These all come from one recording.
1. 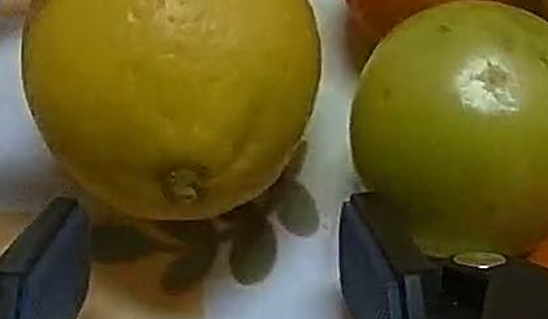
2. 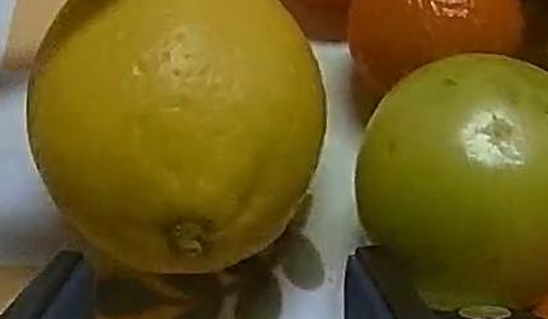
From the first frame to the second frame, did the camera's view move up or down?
up
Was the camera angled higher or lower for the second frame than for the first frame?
higher
